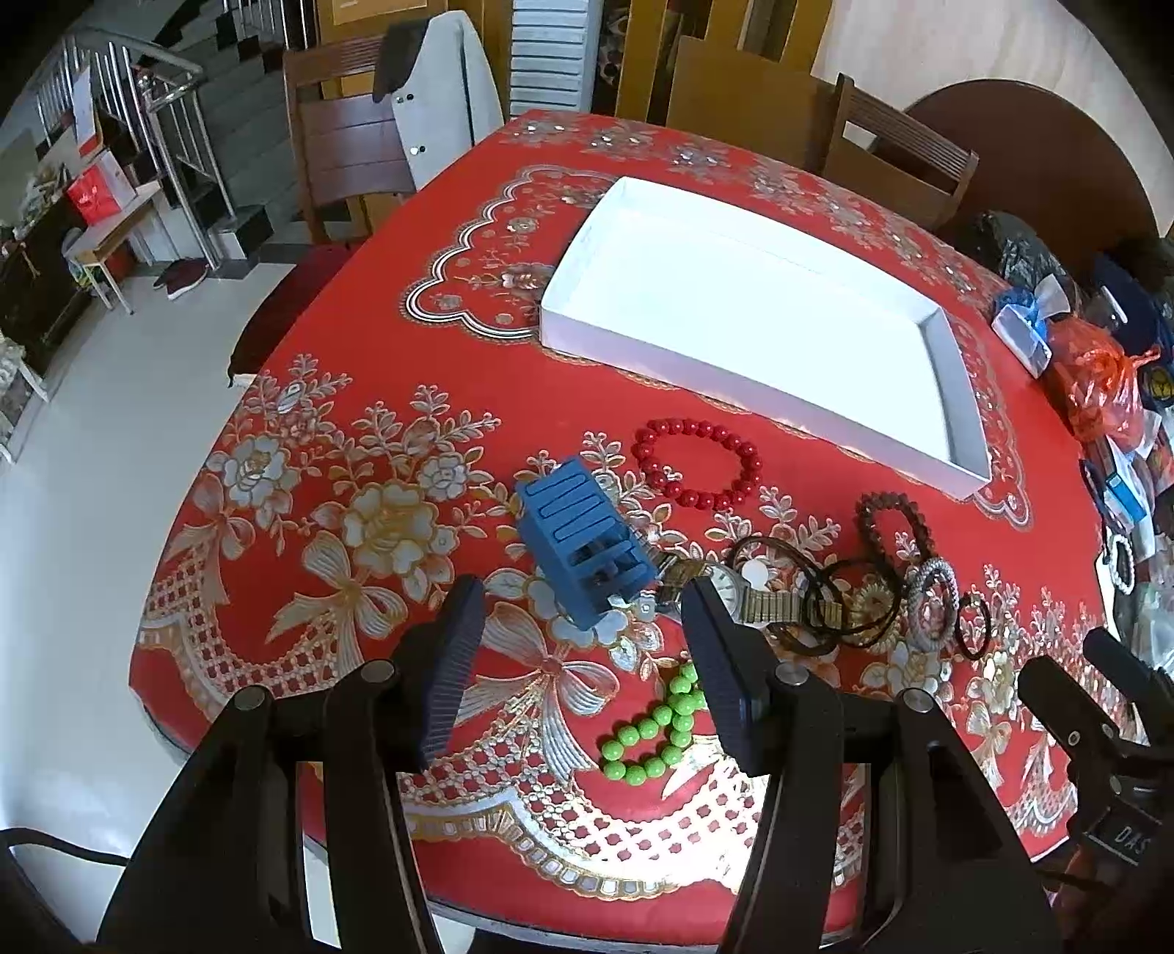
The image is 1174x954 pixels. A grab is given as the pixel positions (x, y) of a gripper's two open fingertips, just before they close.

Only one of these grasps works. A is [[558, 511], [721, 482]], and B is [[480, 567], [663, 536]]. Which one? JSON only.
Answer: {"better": "B", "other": "finger_hits_object"}

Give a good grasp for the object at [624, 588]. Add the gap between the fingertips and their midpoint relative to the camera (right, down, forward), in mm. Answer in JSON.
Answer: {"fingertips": [[495, 509], [668, 600]], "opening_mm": 89, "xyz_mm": [-1, 34, 199]}

